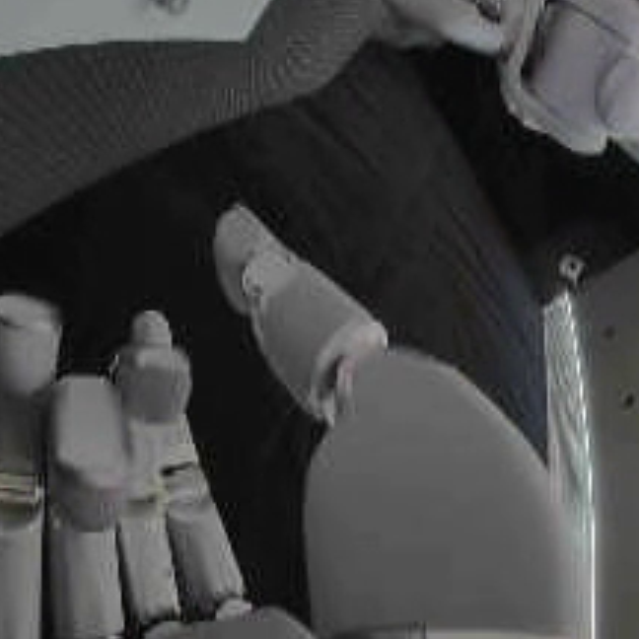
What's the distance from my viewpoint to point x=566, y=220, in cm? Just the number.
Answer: 264.7
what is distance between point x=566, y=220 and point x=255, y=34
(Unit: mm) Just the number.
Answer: 2959
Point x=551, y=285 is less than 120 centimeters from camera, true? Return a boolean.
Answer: False
